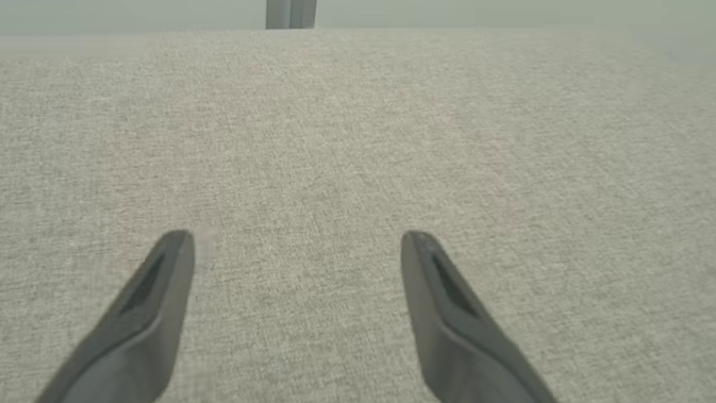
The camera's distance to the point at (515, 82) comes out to 32 cm.
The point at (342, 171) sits 22 cm from the camera.
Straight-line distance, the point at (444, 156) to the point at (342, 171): 5 cm.
